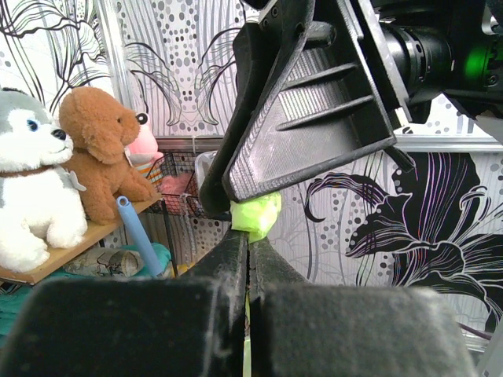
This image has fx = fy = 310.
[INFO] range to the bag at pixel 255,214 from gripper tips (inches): 1.0
